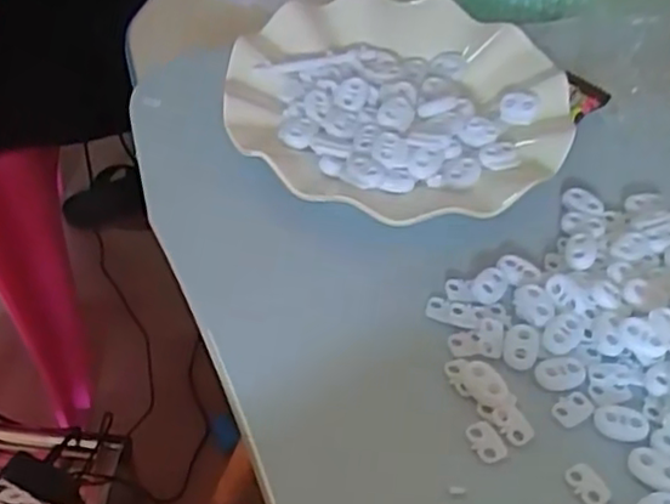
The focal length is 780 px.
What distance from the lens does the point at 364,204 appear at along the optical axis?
37.5 cm

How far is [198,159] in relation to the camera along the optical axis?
0.404 meters

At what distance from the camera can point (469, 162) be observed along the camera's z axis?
1.343ft

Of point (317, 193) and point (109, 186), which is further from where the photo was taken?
point (109, 186)

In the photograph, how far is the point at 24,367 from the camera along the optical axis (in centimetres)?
122.9

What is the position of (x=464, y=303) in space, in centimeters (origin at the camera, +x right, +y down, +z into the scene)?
(6.0, 2.4, 36.2)

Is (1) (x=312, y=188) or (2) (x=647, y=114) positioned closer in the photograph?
(1) (x=312, y=188)

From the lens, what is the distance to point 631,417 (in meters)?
0.325

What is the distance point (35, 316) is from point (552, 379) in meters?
0.802

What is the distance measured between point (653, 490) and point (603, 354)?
66 mm

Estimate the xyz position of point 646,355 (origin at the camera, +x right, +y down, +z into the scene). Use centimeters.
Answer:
(13.6, 4.5, 34.0)

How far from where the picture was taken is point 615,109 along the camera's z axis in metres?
0.457

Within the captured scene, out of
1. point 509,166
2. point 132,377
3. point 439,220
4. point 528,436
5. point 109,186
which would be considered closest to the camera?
point 528,436

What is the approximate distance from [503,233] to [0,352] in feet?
3.469

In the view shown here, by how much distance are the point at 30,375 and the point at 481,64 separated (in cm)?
102.2

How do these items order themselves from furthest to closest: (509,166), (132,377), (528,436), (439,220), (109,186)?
1. (109,186)
2. (132,377)
3. (509,166)
4. (439,220)
5. (528,436)

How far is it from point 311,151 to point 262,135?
0.089 ft

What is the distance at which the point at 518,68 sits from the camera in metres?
0.457

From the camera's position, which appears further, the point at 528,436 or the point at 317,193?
the point at 317,193

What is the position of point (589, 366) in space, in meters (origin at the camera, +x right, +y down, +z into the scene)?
(0.112, 0.051, 0.342)

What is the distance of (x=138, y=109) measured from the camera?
1.457 ft

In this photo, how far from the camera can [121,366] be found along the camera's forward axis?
1.226m

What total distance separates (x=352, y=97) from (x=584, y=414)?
8.09 inches
